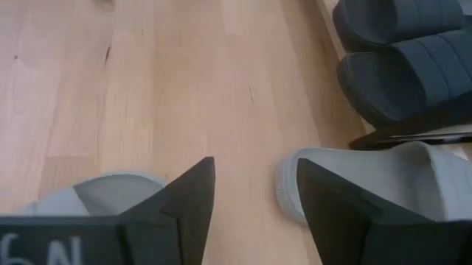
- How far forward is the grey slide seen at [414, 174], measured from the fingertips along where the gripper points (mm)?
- 117 millimeters.
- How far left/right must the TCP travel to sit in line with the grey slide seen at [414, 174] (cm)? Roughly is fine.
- 17 centimeters right.
